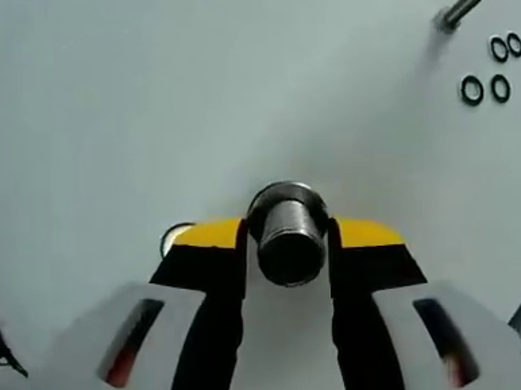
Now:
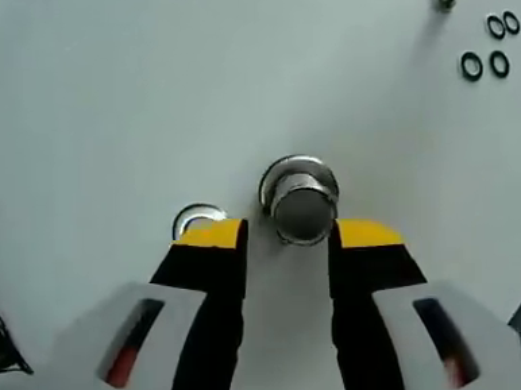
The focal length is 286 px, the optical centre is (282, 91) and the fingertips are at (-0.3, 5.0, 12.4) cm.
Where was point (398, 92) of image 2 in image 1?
[397, 114]
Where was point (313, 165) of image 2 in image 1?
[304, 191]
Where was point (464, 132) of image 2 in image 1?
[462, 157]
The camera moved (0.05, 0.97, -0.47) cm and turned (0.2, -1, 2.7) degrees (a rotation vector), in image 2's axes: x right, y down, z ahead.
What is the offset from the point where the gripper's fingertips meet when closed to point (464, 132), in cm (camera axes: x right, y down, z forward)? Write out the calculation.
In image 1: (462, 157)
Lens distortion: too large to triangulate
Estimated depth ≈ 14.2 cm
Right of the camera ≈ 10.7 cm
Down from the camera ≈ 2.4 cm
From the fingertips = (right, down, depth) − fingertips = (10.7, 2.4, 14.2) − (-0.3, 5.0, 12.4) = (11.0, -2.6, 1.8) cm
Between the fingers? no
